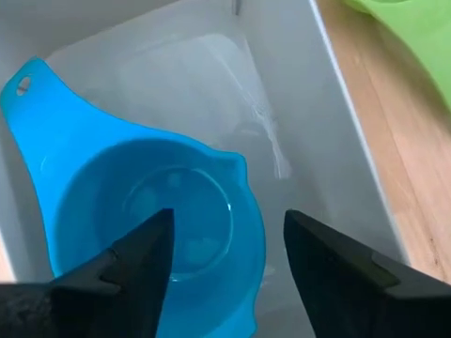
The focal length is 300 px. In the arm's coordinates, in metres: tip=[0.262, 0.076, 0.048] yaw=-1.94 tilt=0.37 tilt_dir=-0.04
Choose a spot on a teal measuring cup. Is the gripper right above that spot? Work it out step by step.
Teal measuring cup: pixel (198, 212)
Spot straight below the gripper: (236, 205)
Gap right in the image ≈ -0.020 m
Gap up in the image ≈ -0.003 m
Image right, in the arm's axes = (cos(yaw), sin(yaw)) = (cos(-1.94), sin(-1.94)) = (-0.361, -0.933)
Image up, in the arm's axes = (-sin(yaw), cos(yaw)) = (0.933, -0.361)
Move = gap right · image right + gap up · image up = -0.020 · (-0.361, -0.933) + (-0.003) · (0.933, -0.361) = (0.004, 0.020) m
New position = tip + move = (0.262, 0.076) + (0.004, 0.020) = (0.266, 0.096) m
Distance to move = √(0.004² + 0.020²) = 0.02040 m
Lined up (within 0.02 m)? 0.02040 ≥ 0.02, so no
